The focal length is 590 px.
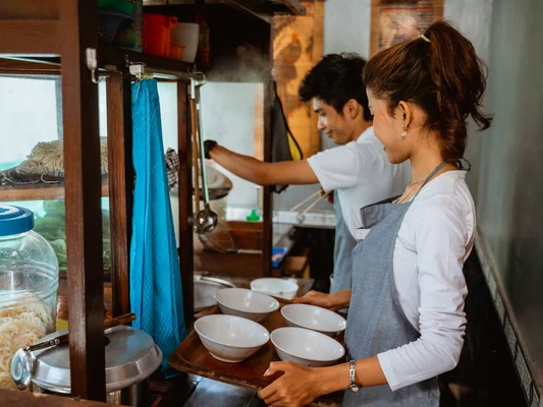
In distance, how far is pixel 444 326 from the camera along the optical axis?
1.37 m

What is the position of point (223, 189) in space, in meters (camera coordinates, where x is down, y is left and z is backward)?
(-0.08, 0.27, -3.28)

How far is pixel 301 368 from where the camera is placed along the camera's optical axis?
1.46 metres

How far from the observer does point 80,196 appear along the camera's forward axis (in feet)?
3.63

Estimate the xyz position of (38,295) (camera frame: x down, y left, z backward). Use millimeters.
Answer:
(232, 588, -1463)

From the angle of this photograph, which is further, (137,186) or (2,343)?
(137,186)

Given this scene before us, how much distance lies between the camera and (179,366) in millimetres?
1642

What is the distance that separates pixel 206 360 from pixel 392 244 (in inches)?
24.7

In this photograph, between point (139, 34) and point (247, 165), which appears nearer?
point (139, 34)

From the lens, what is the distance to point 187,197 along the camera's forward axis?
2214 mm

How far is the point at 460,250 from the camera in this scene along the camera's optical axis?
54.4 inches

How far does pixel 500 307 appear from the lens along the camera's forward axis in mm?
2642

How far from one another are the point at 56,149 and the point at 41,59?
573 millimetres

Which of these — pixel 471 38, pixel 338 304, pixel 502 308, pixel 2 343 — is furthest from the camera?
pixel 471 38

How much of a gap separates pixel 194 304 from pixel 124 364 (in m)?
1.17

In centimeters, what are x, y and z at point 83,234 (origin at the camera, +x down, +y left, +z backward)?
(6, 36, -112)

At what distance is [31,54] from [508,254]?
2227mm

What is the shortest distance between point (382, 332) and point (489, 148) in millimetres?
2303

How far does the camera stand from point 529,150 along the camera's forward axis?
7.62 ft

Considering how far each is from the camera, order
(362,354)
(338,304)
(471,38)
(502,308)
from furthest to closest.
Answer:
(471,38), (502,308), (338,304), (362,354)

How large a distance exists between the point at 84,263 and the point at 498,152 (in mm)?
2612

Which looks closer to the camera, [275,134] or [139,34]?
[139,34]

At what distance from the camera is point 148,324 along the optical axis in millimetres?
1816
